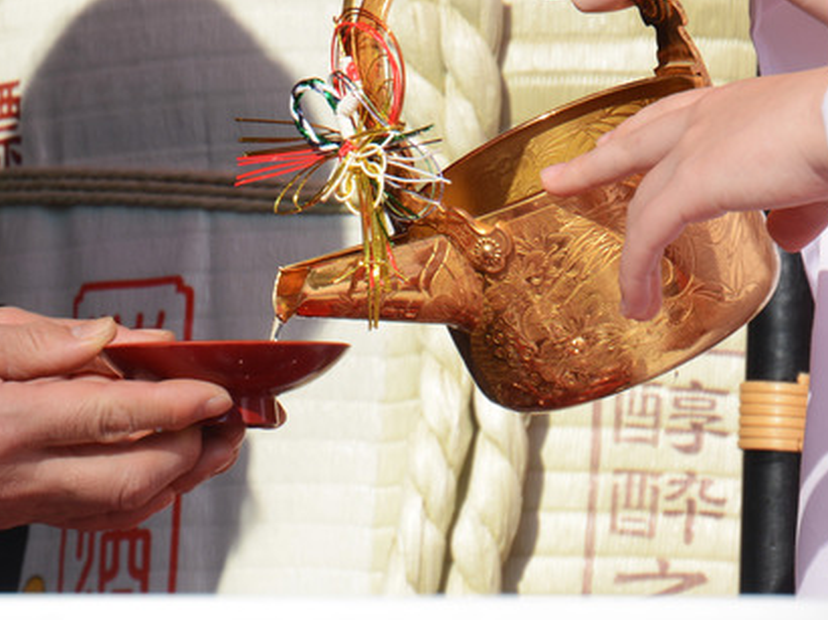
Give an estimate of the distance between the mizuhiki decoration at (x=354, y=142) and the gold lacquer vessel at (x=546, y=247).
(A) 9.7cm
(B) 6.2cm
(A) 9.7cm
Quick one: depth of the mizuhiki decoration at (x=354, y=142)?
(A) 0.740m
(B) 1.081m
(B) 1.081m
